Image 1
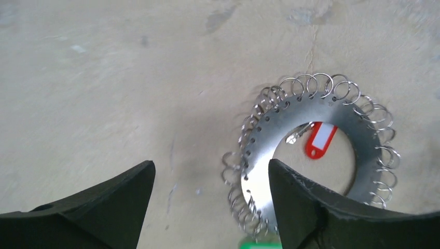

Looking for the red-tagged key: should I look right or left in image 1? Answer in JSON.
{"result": "right"}
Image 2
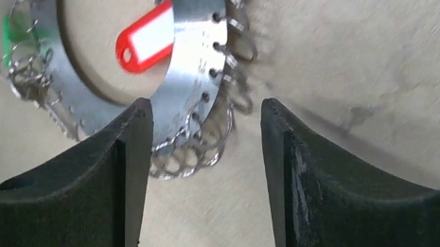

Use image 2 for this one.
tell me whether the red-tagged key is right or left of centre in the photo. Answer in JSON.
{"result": "left"}
